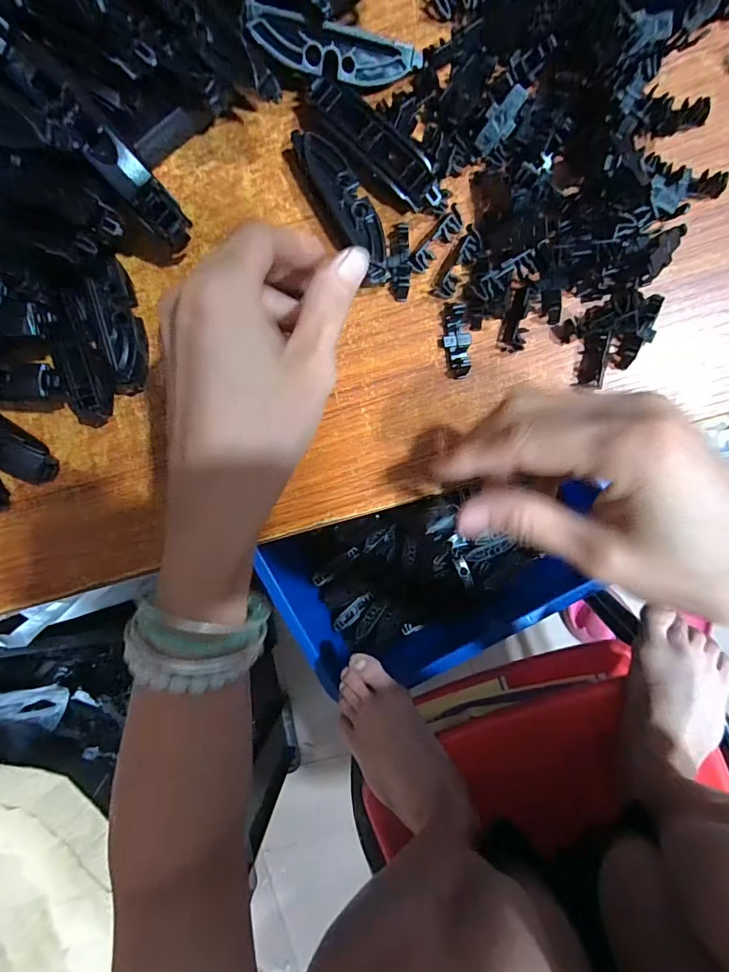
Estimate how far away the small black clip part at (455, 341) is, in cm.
22.1
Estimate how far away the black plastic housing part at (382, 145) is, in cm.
21.2
